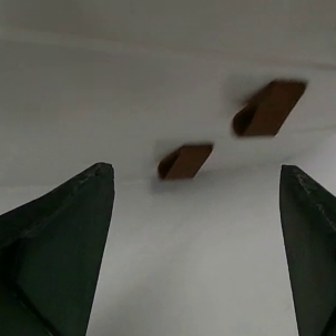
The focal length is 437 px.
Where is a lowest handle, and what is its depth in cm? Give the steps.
Location: (187, 162)
Opposite edges: (160, 162), (204, 162)
Apparent size = 204 - 160 = 44 px
Physical size ~ 2.6 cm
Distance from the camera = focal length * physical size / apparent size = 437 * 2.6 / 44 = 25.8 cm
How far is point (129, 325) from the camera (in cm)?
24.5
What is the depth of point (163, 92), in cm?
16.6
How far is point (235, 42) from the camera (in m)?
0.141
